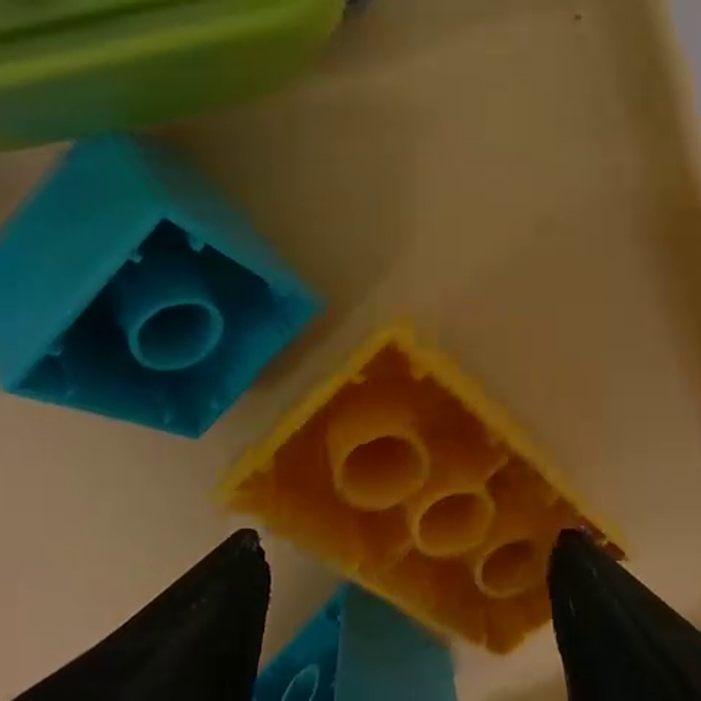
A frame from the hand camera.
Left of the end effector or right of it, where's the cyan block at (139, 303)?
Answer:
Left, judging by the image.
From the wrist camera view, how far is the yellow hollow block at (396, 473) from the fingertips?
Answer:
Around 1.6 centimetres to the yellow hollow block at (396, 473).
